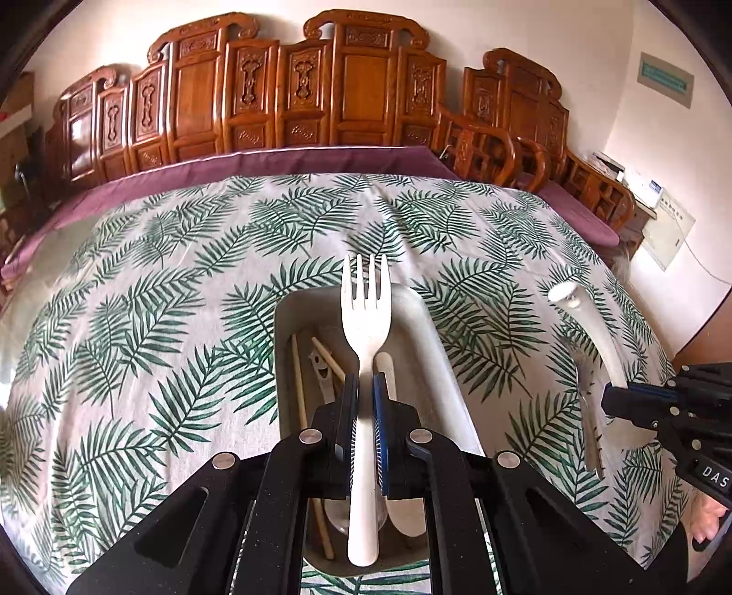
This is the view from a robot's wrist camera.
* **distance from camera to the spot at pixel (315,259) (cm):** 33
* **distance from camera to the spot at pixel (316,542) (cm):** 14
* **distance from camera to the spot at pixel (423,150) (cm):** 101
